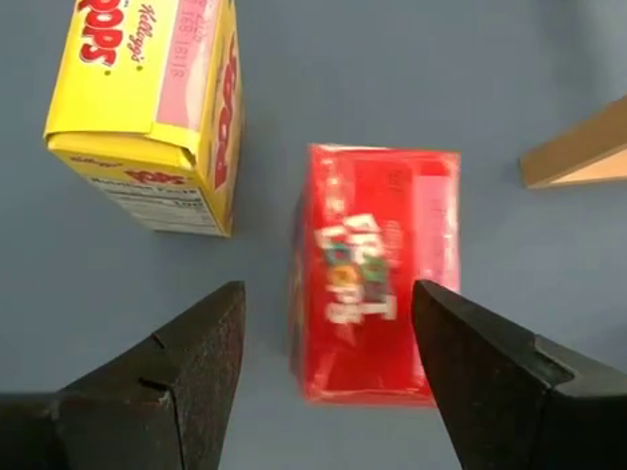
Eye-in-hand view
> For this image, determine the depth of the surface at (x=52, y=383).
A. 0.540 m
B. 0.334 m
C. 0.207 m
C.
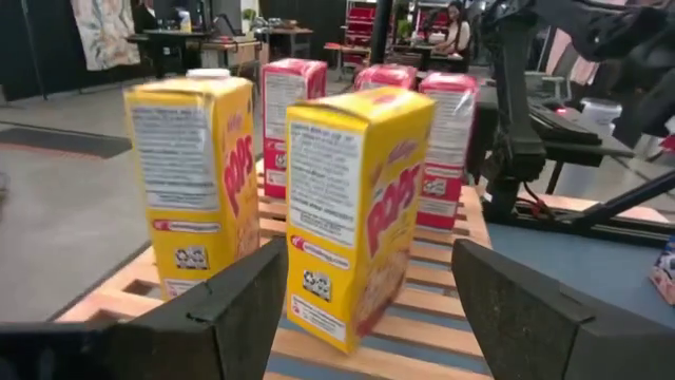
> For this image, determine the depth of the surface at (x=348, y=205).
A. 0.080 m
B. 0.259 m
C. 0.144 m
C.
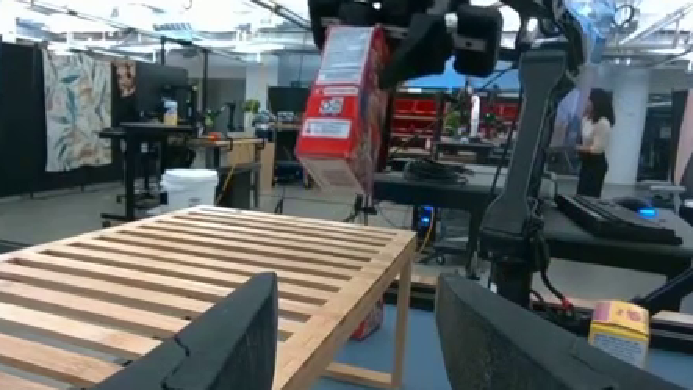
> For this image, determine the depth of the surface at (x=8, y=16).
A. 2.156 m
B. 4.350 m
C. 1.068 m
B.
